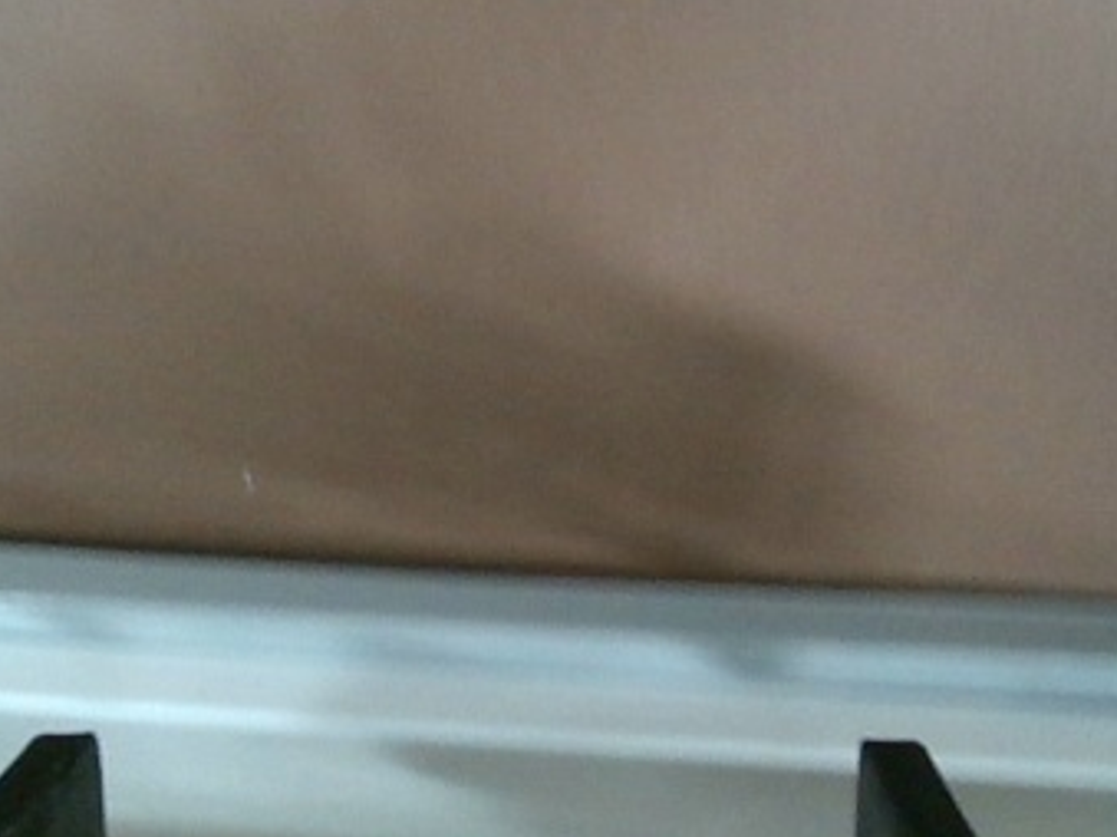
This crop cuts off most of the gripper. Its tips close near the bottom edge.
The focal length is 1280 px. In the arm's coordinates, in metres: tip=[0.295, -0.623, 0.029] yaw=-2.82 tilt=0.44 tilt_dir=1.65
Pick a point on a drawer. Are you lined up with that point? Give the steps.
Drawer: pixel (486, 611)
Going straight down, the gripper lands at: (493, 743)
Error right in the image ~ -0.003 m
Error up in the image ~ 0.010 m
Image right, in the arm's axes = (cos(yaw), sin(yaw)) = (cos(-2.82), sin(-2.82)) = (-0.949, -0.316)
Image up, in the arm's axes = (-sin(yaw), cos(yaw)) = (0.316, -0.949)
Move = error right * image right + error up * image up = -0.003 * (-0.949, -0.316) + 0.010 * (0.316, -0.949) = (0.006, -0.009) m
Goal = tip + move = (0.295, -0.623) + (0.006, -0.009) = (0.301, -0.632) m
Length of the move = sqrt(0.006**2 + (-0.009)**2) = 0.011 m
Lined up (within 0.02 m)? 0.011 < 0.02, so yes
